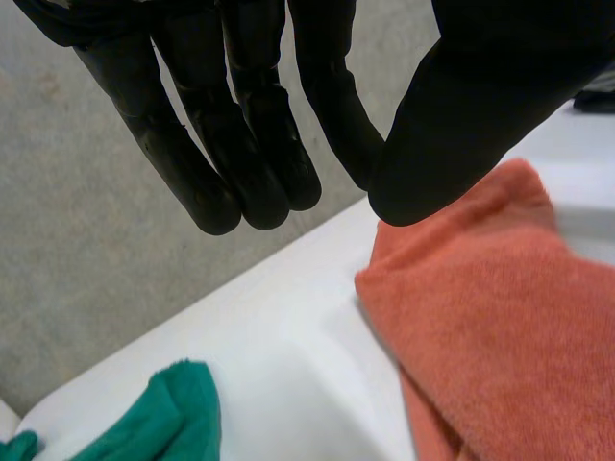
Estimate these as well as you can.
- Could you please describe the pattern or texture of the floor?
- Mottled grey, slightly speckled
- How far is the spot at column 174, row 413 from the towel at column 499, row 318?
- 12.5 in
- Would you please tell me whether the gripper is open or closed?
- The gripper looks partly open, with its black fingers holding nothing in view.
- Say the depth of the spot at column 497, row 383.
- 9.8 in
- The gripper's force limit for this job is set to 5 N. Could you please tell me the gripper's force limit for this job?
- 5 N
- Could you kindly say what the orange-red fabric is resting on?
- The orange-red fabric is resting on a white surface.
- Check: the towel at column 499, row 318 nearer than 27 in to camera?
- yep
